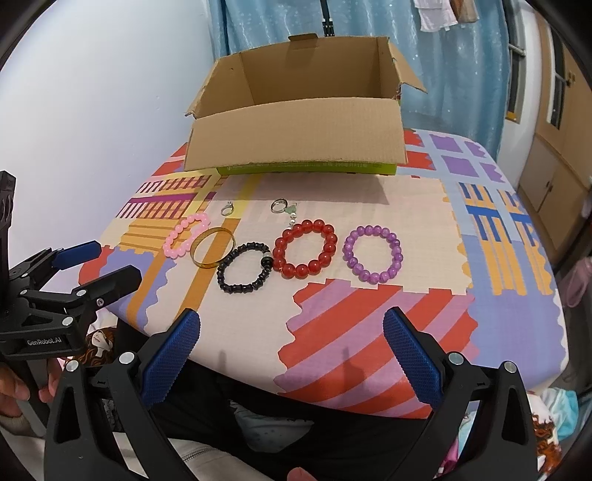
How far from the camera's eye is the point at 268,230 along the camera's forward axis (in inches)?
10.99

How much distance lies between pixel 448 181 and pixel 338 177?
17.8cm

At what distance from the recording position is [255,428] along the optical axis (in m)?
0.303

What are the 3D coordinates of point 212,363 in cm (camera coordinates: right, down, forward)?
(-7.6, 11.3, 19.4)

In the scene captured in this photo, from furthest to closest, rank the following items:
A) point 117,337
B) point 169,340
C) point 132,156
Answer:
point 132,156 > point 117,337 > point 169,340

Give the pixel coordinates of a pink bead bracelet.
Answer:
(187,234)

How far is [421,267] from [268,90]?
0.490m

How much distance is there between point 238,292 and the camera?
229 millimetres

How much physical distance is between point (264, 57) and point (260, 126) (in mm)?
285

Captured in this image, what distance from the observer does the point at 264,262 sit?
0.785 ft

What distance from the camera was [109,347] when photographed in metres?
0.293

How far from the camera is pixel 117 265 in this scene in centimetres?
29.7

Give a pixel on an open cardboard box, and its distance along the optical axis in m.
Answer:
[296,137], 0.250 m

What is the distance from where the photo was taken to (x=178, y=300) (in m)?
0.236

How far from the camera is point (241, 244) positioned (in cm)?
27.2

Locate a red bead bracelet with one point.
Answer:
[305,247]

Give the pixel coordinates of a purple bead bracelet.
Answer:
[372,253]

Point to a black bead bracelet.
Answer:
(245, 268)

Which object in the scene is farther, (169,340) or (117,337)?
(117,337)

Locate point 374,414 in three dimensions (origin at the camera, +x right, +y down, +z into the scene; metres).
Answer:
(0.073, 0.144, 0.149)

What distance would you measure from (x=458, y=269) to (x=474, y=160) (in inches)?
11.16

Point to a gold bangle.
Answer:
(214, 246)

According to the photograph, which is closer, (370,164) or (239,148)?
(239,148)
